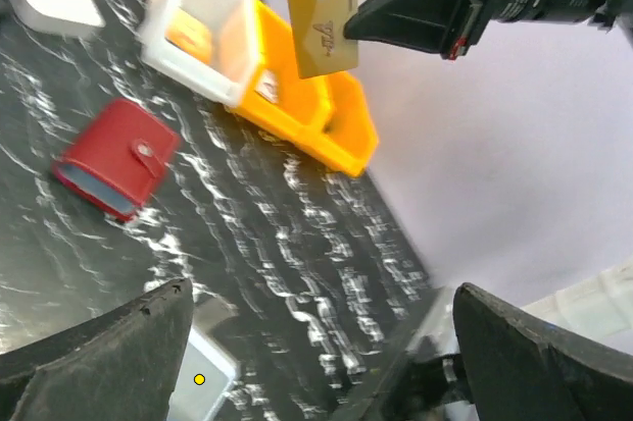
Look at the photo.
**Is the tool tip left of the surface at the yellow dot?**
Nope

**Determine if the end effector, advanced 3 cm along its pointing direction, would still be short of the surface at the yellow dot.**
Yep

